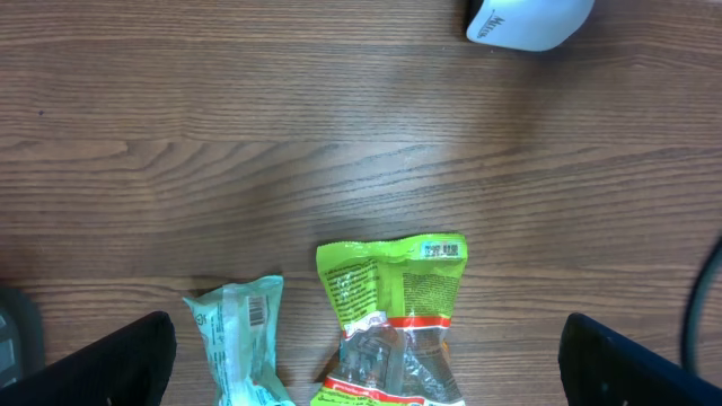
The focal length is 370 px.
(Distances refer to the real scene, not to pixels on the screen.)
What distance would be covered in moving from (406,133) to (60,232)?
325 millimetres

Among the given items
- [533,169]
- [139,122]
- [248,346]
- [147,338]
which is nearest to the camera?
[147,338]

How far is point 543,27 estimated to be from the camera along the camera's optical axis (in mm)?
308

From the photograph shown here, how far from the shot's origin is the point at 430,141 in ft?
1.142

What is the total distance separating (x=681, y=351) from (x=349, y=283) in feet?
1.197

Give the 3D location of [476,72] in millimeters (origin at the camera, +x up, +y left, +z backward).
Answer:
(126, -109, -349)

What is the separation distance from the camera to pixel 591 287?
0.370 metres

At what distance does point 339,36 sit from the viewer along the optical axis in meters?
0.336

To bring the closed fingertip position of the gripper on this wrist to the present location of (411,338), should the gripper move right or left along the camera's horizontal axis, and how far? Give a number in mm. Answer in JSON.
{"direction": "right", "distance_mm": 41}

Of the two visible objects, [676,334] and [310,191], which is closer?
[310,191]

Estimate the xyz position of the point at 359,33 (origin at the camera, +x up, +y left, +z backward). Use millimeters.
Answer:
(158, 3, -337)

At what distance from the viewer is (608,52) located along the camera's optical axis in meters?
0.359

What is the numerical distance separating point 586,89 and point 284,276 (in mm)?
345

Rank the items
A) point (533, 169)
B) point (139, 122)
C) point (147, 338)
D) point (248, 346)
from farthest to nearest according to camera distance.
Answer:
point (533, 169) → point (139, 122) → point (248, 346) → point (147, 338)

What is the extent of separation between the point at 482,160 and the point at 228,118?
0.790 feet

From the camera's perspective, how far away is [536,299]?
366mm

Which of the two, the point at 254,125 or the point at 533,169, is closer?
the point at 254,125

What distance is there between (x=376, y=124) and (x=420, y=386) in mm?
233

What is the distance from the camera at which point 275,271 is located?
0.341 m

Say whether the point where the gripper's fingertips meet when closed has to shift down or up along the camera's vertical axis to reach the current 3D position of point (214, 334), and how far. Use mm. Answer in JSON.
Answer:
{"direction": "down", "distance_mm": 75}

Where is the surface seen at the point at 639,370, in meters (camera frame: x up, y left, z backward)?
(-0.030, -0.049, -0.064)

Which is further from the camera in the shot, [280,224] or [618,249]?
[618,249]

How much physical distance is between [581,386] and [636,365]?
19 mm

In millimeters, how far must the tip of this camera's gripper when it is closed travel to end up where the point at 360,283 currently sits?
230

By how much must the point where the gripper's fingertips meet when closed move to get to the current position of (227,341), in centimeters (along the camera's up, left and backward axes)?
(-8.0, 11.1, -20.6)

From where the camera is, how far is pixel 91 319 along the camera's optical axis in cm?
32.9

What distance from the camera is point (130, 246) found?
0.329m
